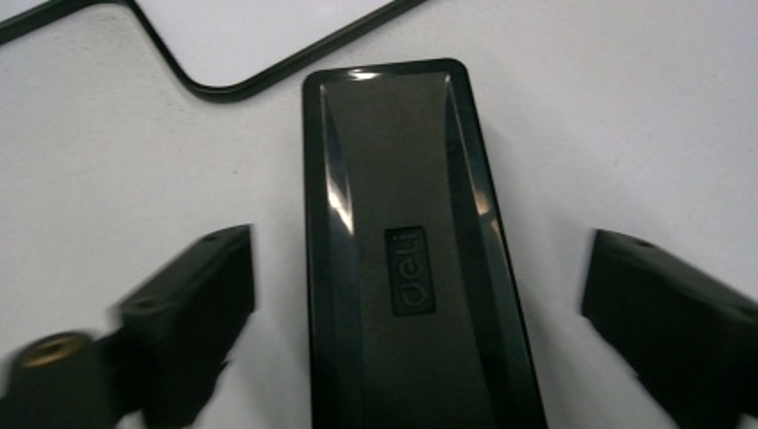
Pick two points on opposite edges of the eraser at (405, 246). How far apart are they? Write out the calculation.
Physical span ~ 4.8 cm
Opposite edges: (309, 249), (505, 243)
Span in pixels = sqrt((505 - 309)**2 + (249 - 243)**2) = 196 px
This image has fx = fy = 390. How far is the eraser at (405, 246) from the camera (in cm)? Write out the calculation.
Depth = focal length * physical span / span in pixels = 390 * 4.8 / 196 = 9.6 cm
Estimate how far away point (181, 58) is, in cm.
14.7
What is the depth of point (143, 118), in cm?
14.1
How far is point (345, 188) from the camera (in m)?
0.10
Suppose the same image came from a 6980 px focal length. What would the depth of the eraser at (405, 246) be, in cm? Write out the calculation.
Depth = focal length * physical span / span in pixels = 6980 * 4.8 / 196 = 170.9 cm
